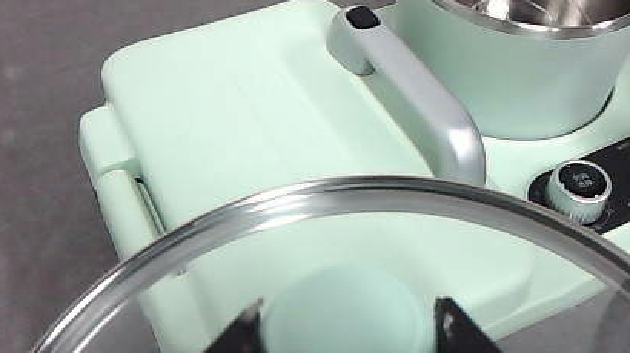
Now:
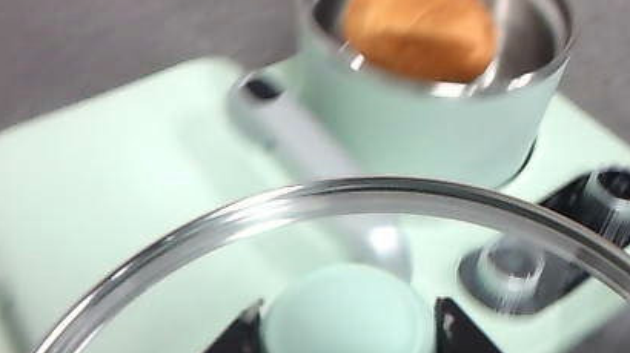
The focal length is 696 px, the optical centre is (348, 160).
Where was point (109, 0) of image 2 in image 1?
out of view
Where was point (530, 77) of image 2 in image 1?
[614, 22]
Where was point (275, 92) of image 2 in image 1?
[372, 24]
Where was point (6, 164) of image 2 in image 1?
[141, 69]
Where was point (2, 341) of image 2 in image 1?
[136, 202]
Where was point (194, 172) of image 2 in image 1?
[298, 89]
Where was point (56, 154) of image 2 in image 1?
[182, 64]
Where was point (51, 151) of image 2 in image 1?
[178, 62]
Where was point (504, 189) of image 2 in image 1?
[577, 133]
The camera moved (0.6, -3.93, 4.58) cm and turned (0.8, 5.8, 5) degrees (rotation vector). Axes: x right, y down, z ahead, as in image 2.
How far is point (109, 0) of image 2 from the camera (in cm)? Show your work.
Same point in image 1: out of view, so can't triangulate
Depth ≈ 62.1 cm
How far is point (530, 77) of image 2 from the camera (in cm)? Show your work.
Same point in image 1: (614, 22)
Lens distortion: small
Without the rotation = (614, 22) rotated by (-0.8, -5.8, -5) degrees = (523, 17)
Parallax in y = 17 - 77 = -60 px
Pixels from centre = 17 - 160 = -143 px
Depth = (focal length × move down - pixels from centre × move ahead) / parallax = (696 × (-3.93) - (-143) × 4.58) / (-60) = (-2735.28 - (-654.94)) / (-60) = -2080.34 / (-60) = 34.7 cm
